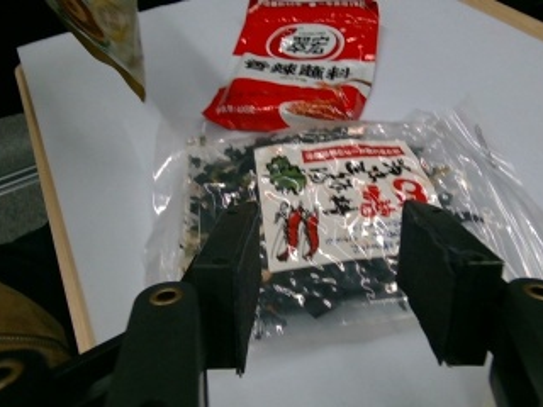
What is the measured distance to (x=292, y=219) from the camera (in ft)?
0.789

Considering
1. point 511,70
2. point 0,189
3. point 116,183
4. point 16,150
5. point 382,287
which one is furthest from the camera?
point 16,150

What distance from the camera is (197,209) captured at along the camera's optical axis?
0.863ft

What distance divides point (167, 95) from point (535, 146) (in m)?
0.344

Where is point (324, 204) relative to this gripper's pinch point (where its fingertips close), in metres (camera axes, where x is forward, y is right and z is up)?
(0.135, 0.019, 0.006)

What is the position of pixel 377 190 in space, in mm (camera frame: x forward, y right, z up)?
(251, 74, 9)

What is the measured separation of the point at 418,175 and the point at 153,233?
0.196 m

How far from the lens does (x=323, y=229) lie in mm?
235

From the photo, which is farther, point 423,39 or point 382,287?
point 423,39

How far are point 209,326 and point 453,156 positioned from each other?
266 millimetres

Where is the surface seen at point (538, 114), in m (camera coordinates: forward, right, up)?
(0.315, 0.243, 0.081)

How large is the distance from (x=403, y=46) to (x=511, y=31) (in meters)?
0.132

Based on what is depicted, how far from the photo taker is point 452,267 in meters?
0.069

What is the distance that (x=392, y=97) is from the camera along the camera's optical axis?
13.71 inches

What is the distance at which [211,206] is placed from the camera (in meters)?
0.261

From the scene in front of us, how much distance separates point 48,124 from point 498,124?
41.9 cm

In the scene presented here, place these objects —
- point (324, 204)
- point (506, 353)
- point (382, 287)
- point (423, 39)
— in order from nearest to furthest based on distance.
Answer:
1. point (506, 353)
2. point (382, 287)
3. point (324, 204)
4. point (423, 39)

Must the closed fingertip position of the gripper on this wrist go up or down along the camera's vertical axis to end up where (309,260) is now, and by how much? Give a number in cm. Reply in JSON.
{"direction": "down", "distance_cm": 2.8}

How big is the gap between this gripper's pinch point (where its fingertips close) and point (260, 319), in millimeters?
122

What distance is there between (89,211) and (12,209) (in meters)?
1.123

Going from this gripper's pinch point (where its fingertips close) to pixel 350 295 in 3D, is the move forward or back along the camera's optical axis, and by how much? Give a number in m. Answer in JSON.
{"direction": "forward", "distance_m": 0.103}

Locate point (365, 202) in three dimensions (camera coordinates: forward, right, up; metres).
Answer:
(0.246, 0.064, 0.001)

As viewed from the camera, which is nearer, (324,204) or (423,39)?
(324,204)

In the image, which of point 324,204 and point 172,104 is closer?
point 324,204

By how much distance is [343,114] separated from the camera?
1.036 ft

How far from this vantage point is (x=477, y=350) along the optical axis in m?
0.071

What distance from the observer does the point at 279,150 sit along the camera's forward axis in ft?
0.907
